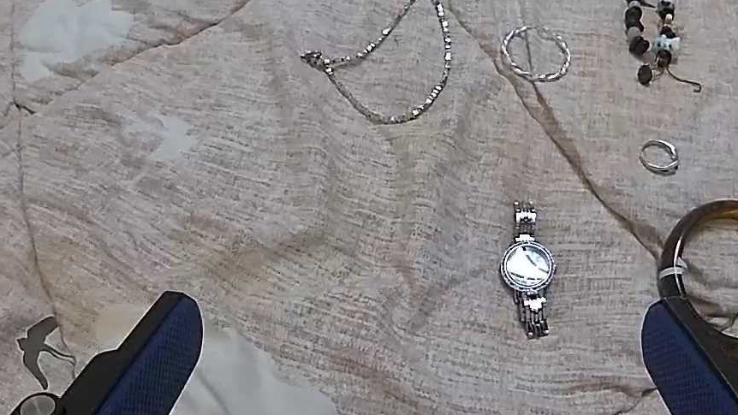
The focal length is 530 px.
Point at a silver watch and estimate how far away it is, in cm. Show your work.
Position in the image: (526, 268)
Edges: (501, 270), (554, 270)
Size in pixels = 554 - 501 = 53 px
Physical size ≈ 2.2 cm
Distance from the camera = focal length · physical size / size in pixels = 530 · 2.2 / 53 = 22.0 cm
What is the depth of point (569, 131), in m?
0.250
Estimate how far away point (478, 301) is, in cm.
20.5
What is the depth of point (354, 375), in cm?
18.6
